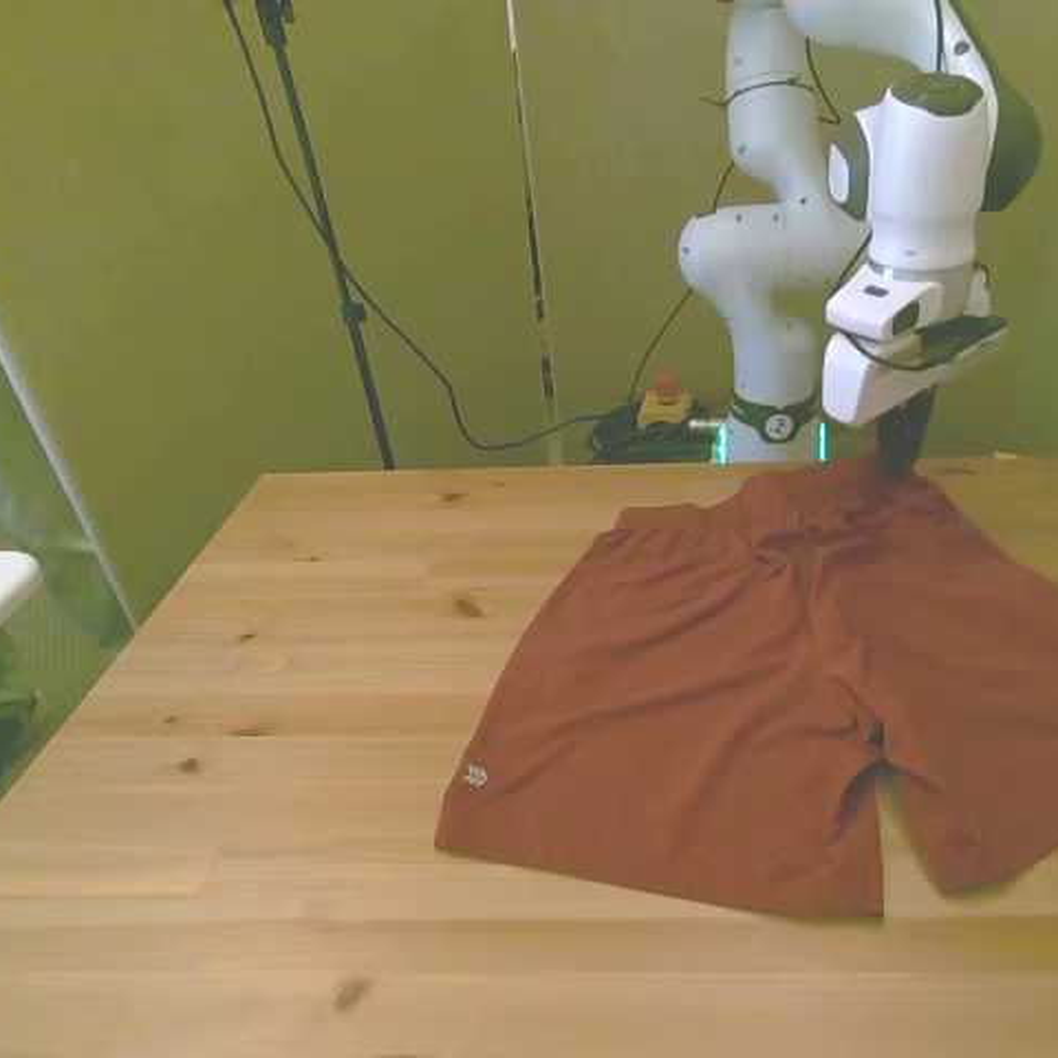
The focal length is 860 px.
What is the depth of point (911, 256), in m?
0.69
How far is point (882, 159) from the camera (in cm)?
67.1
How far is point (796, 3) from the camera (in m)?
0.82
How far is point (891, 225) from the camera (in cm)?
68.9
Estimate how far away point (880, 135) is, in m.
0.67
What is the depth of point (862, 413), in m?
0.74
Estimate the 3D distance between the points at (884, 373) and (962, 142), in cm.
18.5
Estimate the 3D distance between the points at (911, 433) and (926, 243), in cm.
19.9
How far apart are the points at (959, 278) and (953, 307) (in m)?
0.02
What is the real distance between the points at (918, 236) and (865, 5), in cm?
28.4
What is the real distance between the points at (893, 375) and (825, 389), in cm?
6.1
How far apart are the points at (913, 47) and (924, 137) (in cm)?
25.0
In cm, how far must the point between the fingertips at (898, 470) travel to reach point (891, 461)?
2.0
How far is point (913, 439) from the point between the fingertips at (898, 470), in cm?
4.0
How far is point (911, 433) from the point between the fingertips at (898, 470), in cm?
4.6
